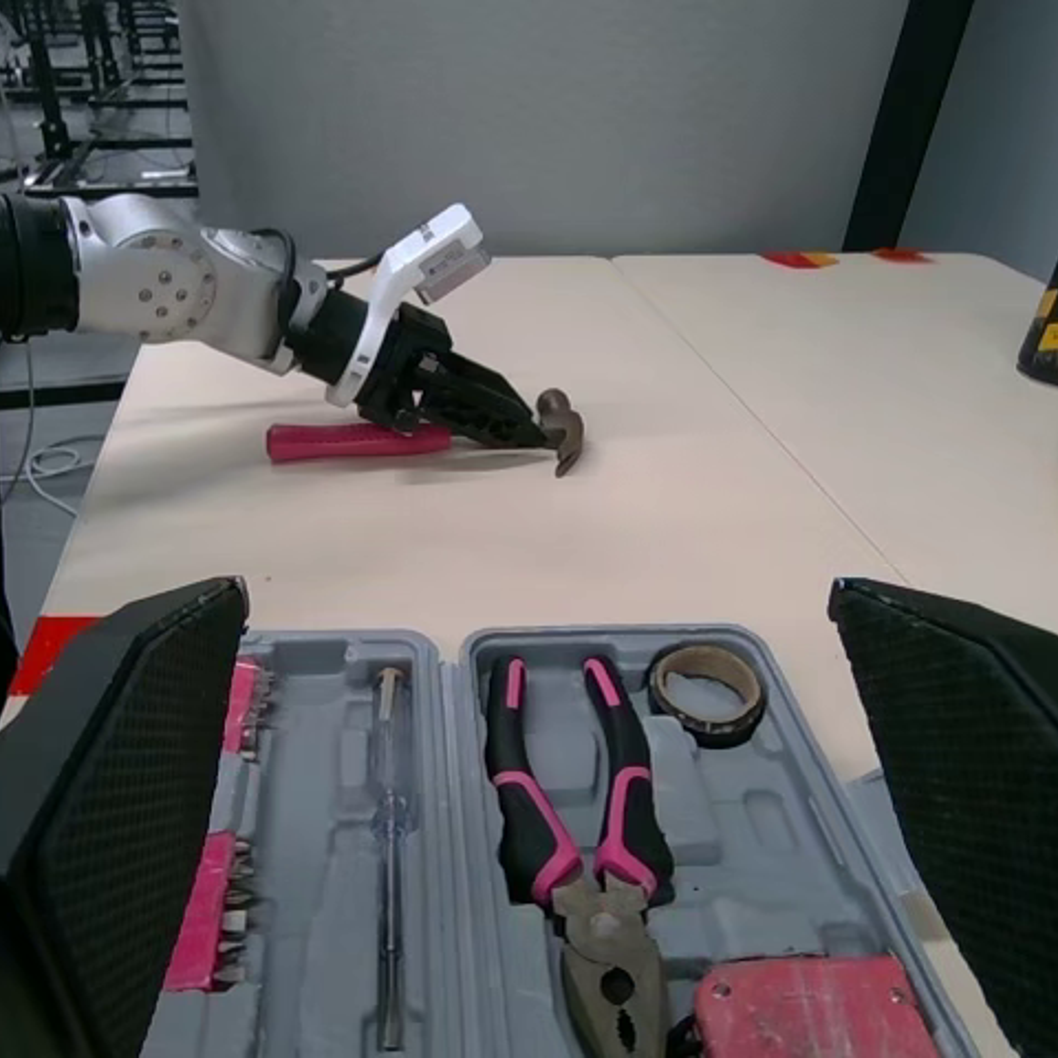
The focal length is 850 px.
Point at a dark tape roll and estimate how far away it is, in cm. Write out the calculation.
Pixel: (702, 662)
Edges: (657, 655), (755, 727)
Span in the image = √((755 − 657)² + (727 − 655)²) = 122 px
Real span ≈ 4.3 cm
Distance = focal length × real span ÷ span in the image = 850 × 4.3 ÷ 122 = 30.0 cm
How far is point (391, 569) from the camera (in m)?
0.389
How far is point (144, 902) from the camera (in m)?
0.071
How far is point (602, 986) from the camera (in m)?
0.224
